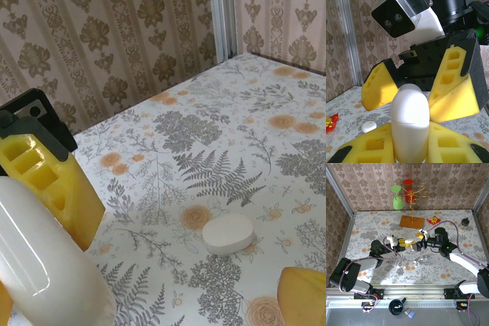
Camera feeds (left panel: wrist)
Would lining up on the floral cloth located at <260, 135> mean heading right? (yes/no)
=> Yes.
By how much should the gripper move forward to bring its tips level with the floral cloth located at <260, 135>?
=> About 0.391 m, forward only.
